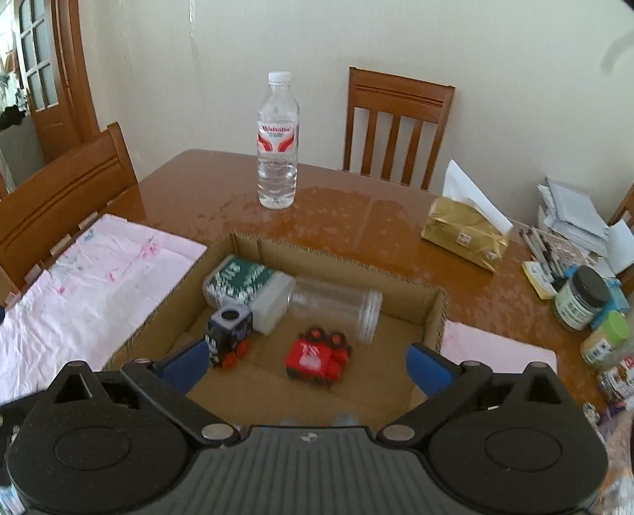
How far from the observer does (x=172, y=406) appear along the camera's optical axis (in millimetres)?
62

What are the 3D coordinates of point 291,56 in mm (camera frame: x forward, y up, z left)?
(1015, 793, 96)

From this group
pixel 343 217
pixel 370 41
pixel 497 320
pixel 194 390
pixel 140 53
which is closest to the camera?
pixel 194 390

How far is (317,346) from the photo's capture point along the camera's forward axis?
0.27m

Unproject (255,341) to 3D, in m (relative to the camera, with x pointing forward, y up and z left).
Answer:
(0.301, -0.086, 0.063)

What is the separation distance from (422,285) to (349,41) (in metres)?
1.03

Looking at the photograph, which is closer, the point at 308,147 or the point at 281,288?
the point at 281,288

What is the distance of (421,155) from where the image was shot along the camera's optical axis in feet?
3.52

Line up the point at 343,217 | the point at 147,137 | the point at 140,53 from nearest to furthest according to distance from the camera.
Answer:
the point at 343,217
the point at 140,53
the point at 147,137

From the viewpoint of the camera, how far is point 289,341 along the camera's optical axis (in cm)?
30.4

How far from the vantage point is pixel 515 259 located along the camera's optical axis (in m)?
0.44

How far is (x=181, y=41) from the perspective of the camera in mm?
1058

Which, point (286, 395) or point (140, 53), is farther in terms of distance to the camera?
point (140, 53)

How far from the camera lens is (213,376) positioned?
0.864 feet

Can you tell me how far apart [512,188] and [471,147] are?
0.836ft

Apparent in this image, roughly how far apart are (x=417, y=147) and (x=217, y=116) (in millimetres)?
907

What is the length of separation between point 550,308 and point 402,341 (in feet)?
0.88

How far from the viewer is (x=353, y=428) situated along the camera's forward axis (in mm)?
57

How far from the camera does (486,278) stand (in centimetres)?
40.4

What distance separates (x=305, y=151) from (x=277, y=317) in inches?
43.34

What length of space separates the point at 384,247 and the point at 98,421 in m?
0.42

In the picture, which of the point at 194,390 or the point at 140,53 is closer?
the point at 194,390

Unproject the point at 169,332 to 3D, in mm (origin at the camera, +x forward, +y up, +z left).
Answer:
(276, -74, 148)
